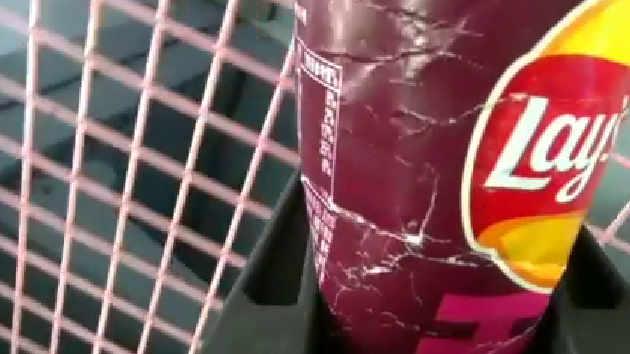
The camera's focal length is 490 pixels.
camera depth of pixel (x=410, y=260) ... 0.07 m
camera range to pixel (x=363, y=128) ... 0.06 m
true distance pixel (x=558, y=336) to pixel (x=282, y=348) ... 0.04 m
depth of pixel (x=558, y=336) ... 0.07 m
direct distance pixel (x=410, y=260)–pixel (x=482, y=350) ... 0.02 m
